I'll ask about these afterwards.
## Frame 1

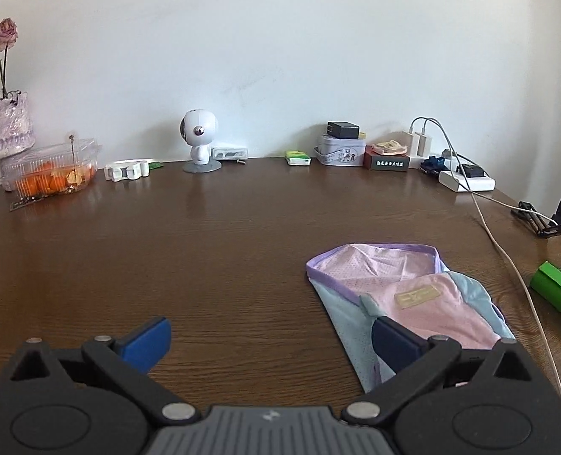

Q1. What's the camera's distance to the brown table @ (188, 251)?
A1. 38.0cm

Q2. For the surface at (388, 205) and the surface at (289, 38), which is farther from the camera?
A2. the surface at (289, 38)

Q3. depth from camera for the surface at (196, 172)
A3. 63.8cm

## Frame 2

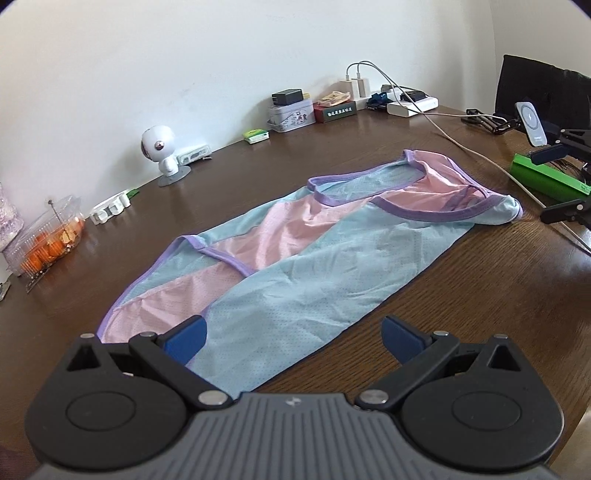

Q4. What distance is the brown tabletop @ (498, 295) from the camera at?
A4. 19.6cm

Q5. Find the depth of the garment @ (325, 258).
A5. 25.9cm

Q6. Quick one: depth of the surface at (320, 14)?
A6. 52.9cm

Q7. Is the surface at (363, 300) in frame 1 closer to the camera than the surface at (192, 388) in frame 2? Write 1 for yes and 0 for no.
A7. 0

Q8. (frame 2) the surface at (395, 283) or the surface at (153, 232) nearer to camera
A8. the surface at (395, 283)

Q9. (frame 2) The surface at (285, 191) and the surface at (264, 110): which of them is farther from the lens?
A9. the surface at (264, 110)

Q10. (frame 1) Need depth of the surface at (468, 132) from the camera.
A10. 78.1cm

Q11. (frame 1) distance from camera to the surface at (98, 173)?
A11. 65.0cm

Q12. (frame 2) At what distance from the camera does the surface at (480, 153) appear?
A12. 38.5cm

